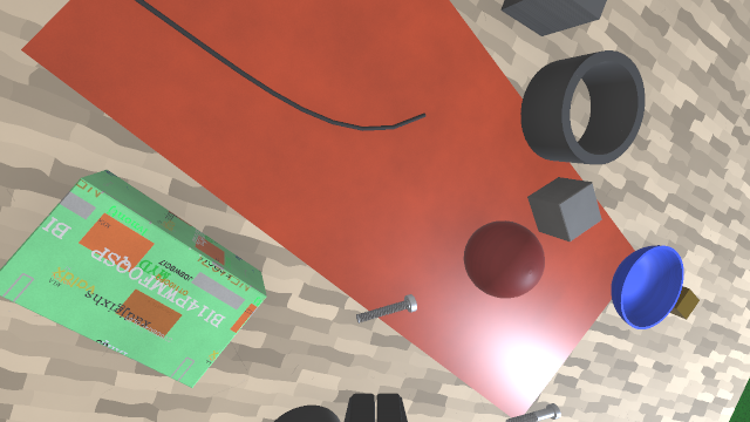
Operator: Gripper needs to face the box seen at column 134, row 278. What's the shift across and up/down (centimeters)?
Robot: left: 14.0; up: 1.5
Operator: Would the hand remain short of the ball following a 13 cm forward move along its axis? Write 1 for yes and 0 for no.
Robot: 1
Operator: fingertips to the cube seen at column 565, row 208, forward component along the gripper's axis only (centimeters)?
Robot: 21.7
Operator: does the gripper's pointing line pass within 4 cm of the ball
Write 1 for yes and 0 for no.
Robot: 0
Operator: Self-check: in my camera frame, up or down to aim at the cube seen at column 565, row 208?
Robot: up
Operator: Should the hand be moved left or right to match up with the cube seen at column 565, row 208?
Robot: right
